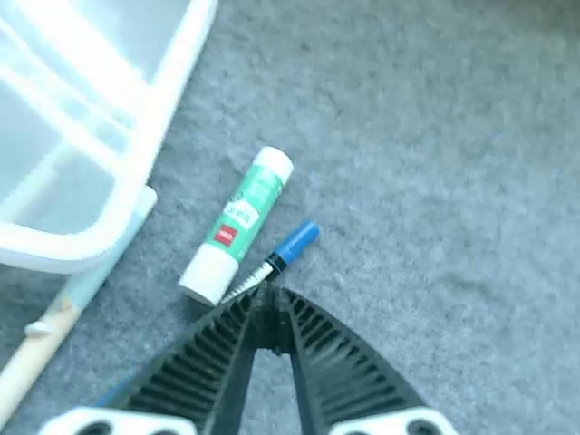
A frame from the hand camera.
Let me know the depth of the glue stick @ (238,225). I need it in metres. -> The glue stick @ (238,225) lies at roughly 0.184 metres from the camera.
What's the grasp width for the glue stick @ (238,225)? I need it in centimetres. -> The width across the glue stick @ (238,225) works out to 2.0 centimetres.
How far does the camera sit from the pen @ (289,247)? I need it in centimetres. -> From the viewpoint of this photo, the pen @ (289,247) is 19.3 centimetres away.
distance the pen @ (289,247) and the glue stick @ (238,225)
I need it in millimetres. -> In the real scene, the pen @ (289,247) and the glue stick @ (238,225) are separated by 27 millimetres, point to point.
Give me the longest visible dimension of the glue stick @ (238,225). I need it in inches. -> The maximum extent of the glue stick @ (238,225) is roughly 3.2 inches.
